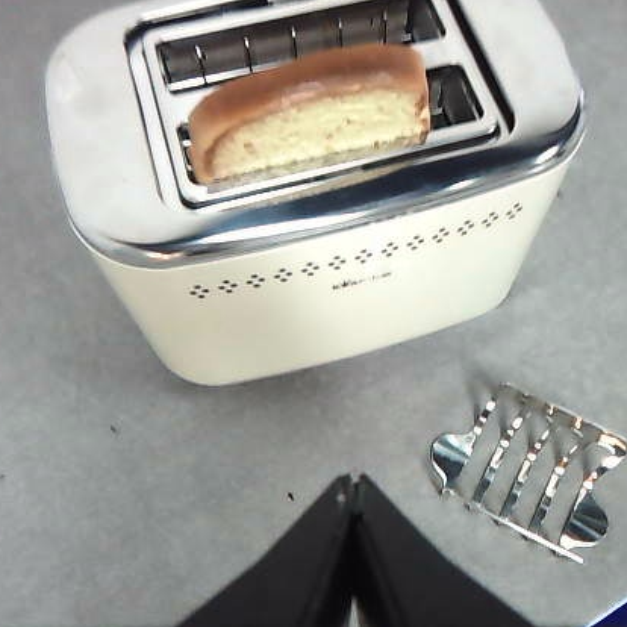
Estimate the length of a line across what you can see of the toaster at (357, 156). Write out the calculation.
Real size ≈ 23.6 cm
Edge pixels: (68, 215), (582, 112)
Size in the image = √((582 - 68)² + (215 - 112)²) = 524 px
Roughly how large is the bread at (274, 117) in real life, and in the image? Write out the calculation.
Real size ≈ 10.2 cm
Edge pixels: (190, 135), (426, 85)
Size in the image = √((426 - 190)² + (135 - 85)²) = 241 px
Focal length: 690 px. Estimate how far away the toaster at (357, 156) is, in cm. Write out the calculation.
Distance from the camera = focal length · real size / size in the image = 690 · 23.6 / 524 = 31.1 cm
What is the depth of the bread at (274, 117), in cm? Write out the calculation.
Distance from the camera = focal length · real size / size in the image = 690 · 10.2 / 241 = 29.2 cm
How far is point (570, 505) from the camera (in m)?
0.433
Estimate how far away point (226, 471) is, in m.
0.438
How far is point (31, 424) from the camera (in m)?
0.449
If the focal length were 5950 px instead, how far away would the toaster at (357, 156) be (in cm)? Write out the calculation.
Distance from the camera = focal length · real size / size in the image = 5950 · 23.6 / 524 = 268.0 cm
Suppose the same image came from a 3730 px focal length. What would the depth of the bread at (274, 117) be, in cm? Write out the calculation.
Distance from the camera = focal length · real size / size in the image = 3730 · 10.2 / 241 = 157.9 cm
